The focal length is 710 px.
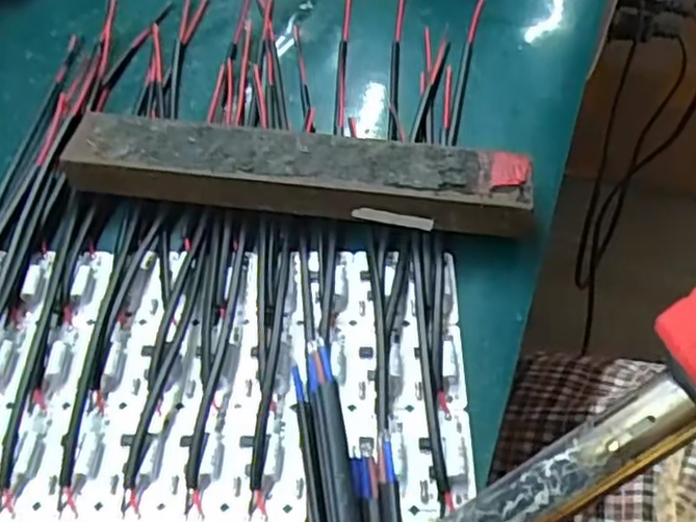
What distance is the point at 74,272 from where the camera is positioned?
281 mm

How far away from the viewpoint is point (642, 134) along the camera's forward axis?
0.67m

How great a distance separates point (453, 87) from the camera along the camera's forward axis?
1.158 ft

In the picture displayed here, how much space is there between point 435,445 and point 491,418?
24 millimetres

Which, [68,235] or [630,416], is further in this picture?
[68,235]

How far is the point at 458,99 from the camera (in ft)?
1.15

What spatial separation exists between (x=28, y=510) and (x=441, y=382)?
0.457ft

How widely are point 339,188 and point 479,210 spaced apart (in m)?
0.06

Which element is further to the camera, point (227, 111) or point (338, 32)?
point (338, 32)

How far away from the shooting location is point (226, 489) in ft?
0.74

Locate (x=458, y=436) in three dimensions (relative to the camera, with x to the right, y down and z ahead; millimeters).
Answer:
(37, 58, 237)

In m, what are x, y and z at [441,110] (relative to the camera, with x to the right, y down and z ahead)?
(0.045, -0.072, 0.339)

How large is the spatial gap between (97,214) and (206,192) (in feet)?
0.16

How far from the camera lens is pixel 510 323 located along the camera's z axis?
0.877 ft

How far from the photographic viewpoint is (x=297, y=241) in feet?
0.96

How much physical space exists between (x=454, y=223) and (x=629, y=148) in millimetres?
467

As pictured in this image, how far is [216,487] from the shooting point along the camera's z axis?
0.746ft

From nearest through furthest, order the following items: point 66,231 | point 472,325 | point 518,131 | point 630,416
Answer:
point 630,416 < point 472,325 < point 66,231 < point 518,131

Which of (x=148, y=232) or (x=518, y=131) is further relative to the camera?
(x=518, y=131)

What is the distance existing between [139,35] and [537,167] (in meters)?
0.23

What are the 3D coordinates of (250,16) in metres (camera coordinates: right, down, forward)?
(-0.055, -0.137, 0.399)

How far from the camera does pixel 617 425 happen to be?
0.537ft

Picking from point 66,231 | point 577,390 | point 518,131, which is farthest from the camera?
point 577,390
